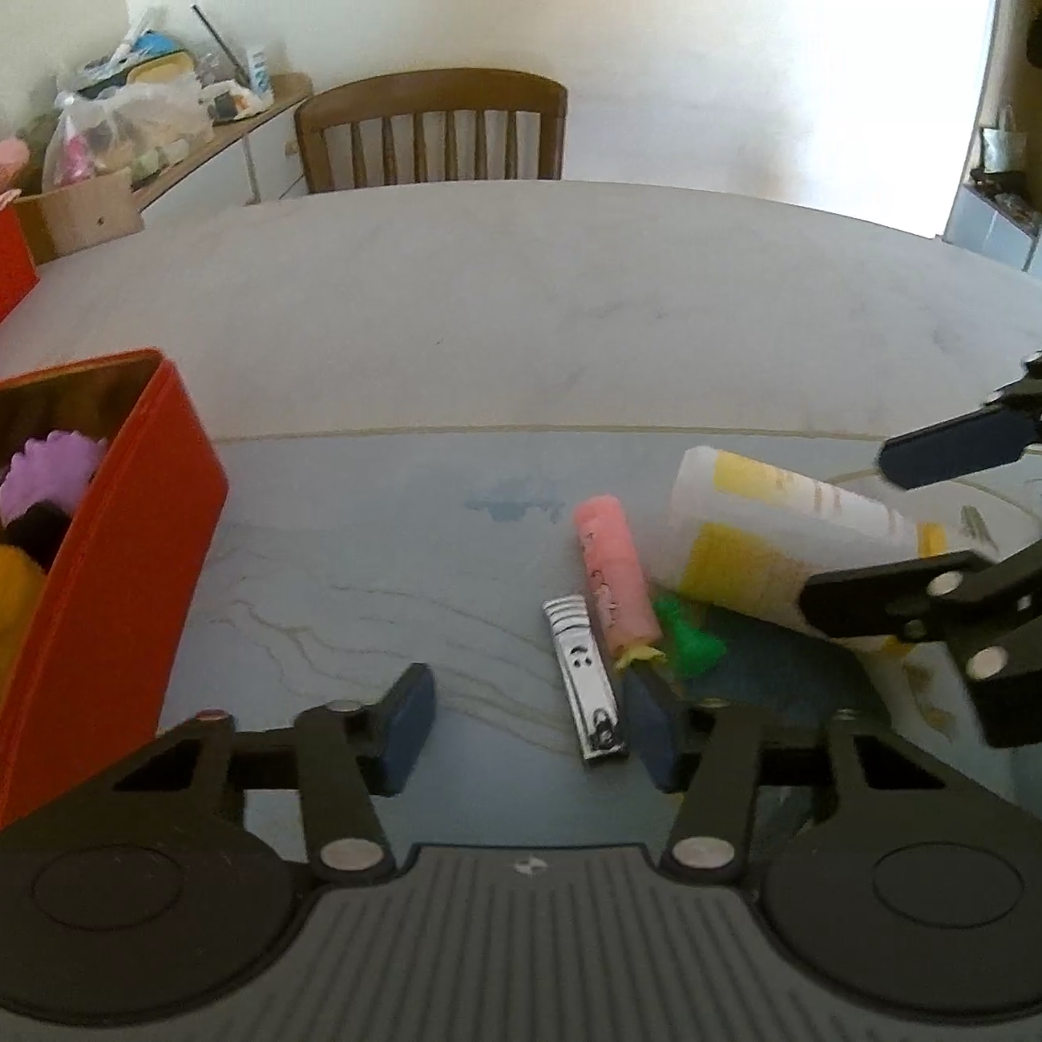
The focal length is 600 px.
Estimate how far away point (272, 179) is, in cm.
72.4
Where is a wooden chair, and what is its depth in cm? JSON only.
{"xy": [432, 91], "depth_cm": 78.0}
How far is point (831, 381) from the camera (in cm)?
26.1
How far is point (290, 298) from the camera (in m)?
0.31
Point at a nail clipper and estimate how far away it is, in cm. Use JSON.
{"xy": [586, 682], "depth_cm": 16.3}
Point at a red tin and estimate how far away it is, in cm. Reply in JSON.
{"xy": [133, 546], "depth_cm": 15.3}
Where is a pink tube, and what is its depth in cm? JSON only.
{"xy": [615, 580], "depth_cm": 17.5}
